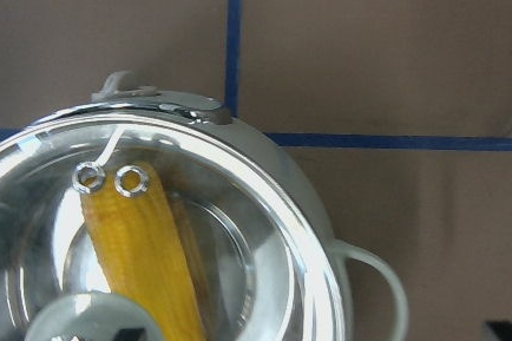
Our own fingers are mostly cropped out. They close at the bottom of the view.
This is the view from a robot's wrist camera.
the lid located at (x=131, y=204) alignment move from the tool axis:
3.7 inches left and 0.0 inches up.
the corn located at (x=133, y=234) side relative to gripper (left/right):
Left.
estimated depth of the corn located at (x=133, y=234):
12.7 inches.
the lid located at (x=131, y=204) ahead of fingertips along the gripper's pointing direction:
6.5 inches.
